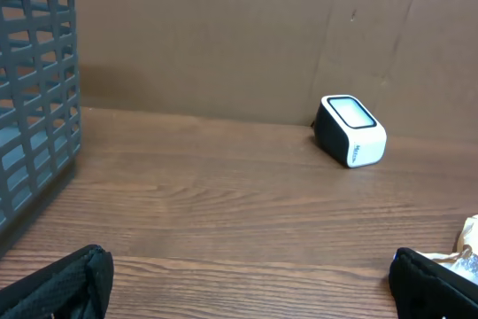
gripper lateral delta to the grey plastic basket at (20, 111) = Left 197 millimeters.
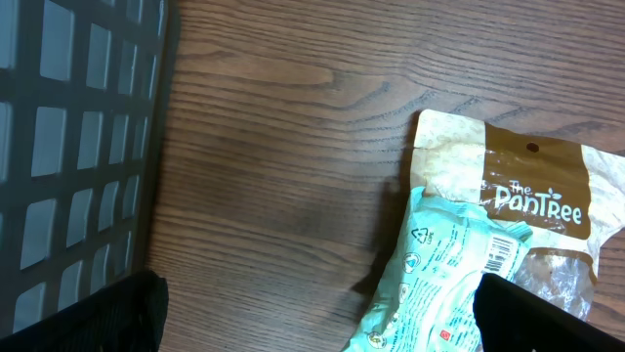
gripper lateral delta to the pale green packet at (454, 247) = Right 81 millimeters.
